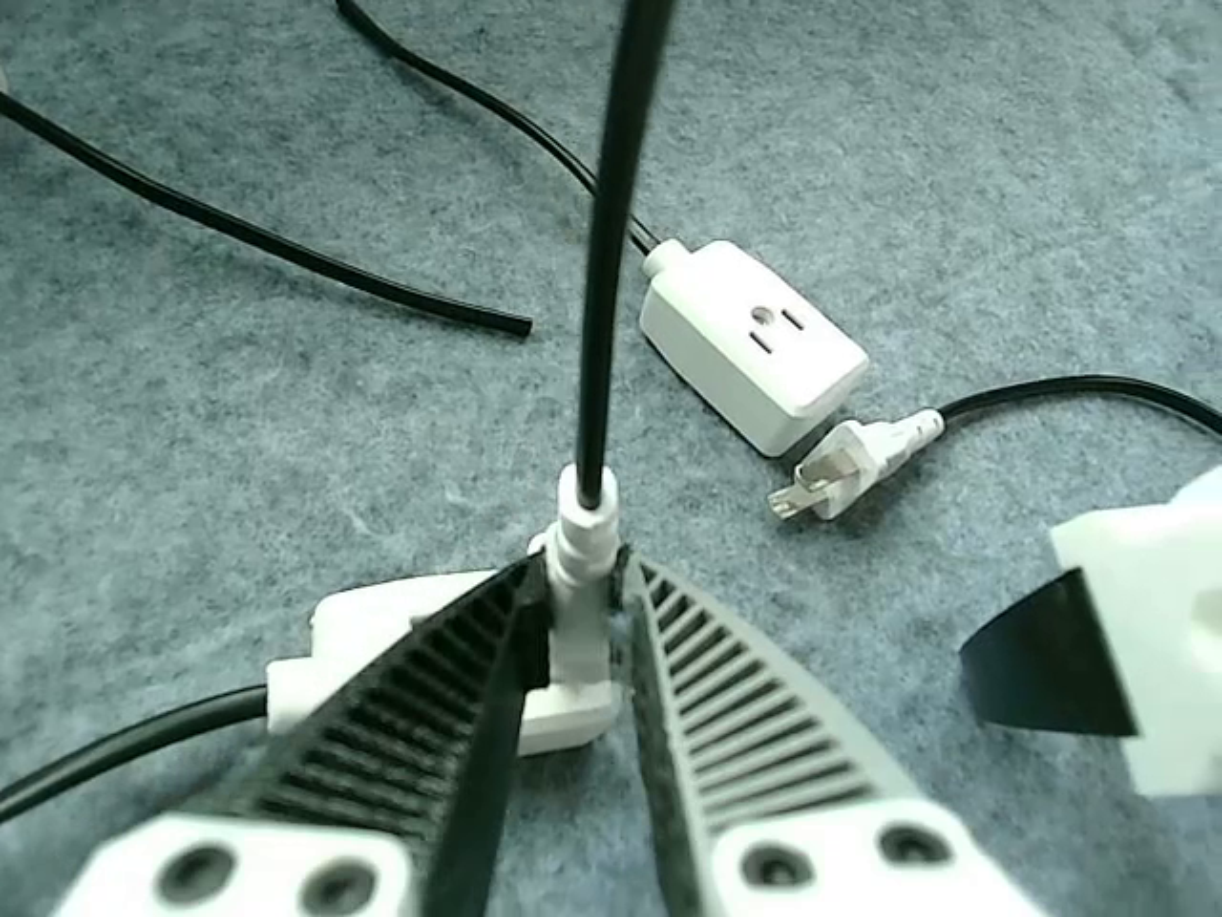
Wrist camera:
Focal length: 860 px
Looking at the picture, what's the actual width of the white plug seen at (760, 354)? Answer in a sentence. To grasp the white plug seen at (760, 354), the gripper must open about 3.3 centimeters.
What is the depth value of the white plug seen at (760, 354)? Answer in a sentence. The range from the camera to the white plug seen at (760, 354) is 19.3 centimeters.
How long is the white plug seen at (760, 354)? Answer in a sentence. Measured along its longest side, the white plug seen at (760, 354) is about 5.7 centimeters.
